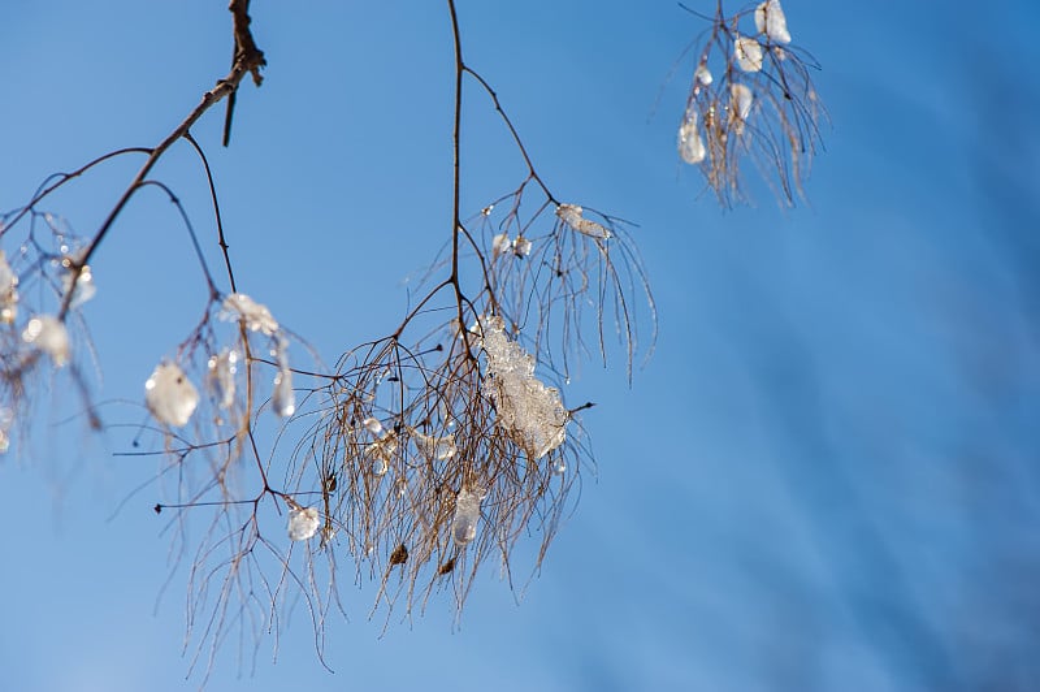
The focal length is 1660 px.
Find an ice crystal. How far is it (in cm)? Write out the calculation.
Position in the image: (521, 394)
Endpoints: (485, 320), (549, 452)
Size in pixels = √((549 - 485)² + (452 - 320)²) = 147 px
Real size ≈ 3.3 cm
Depth = focal length · real size / size in pixels = 1660 · 3.3 / 147 = 37.3 cm
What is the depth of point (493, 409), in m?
0.381
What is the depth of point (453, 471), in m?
0.380
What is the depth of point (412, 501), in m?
0.383
